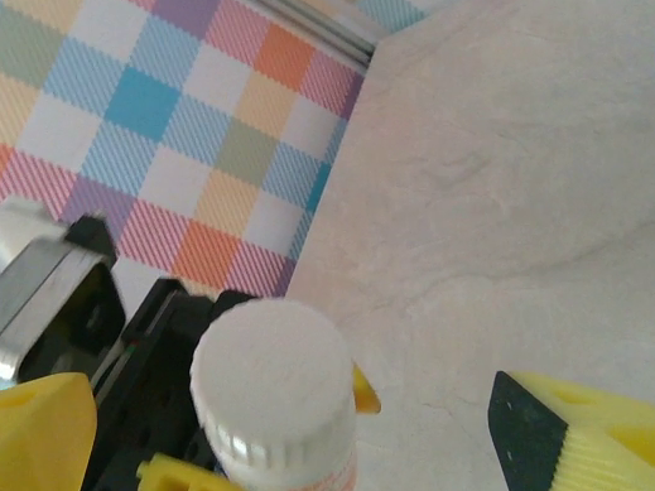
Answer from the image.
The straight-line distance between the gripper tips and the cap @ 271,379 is 0.03 m.
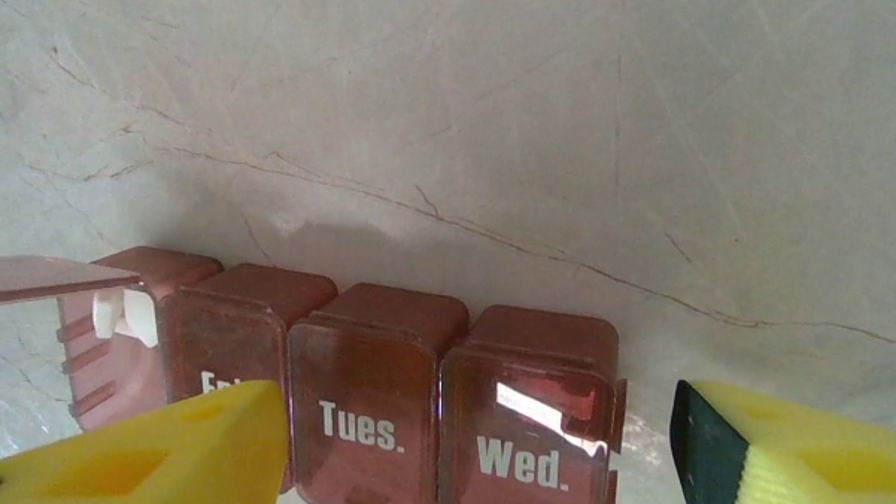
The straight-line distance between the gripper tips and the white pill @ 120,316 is 0.08 m.
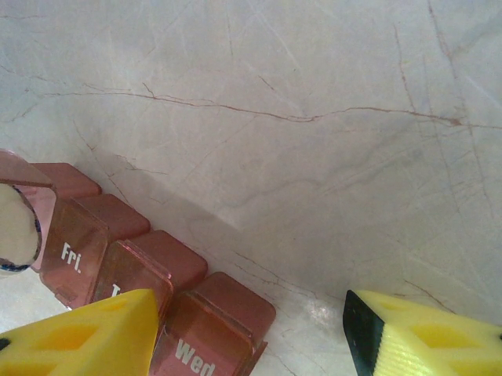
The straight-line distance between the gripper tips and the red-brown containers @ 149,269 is 0.03 m.
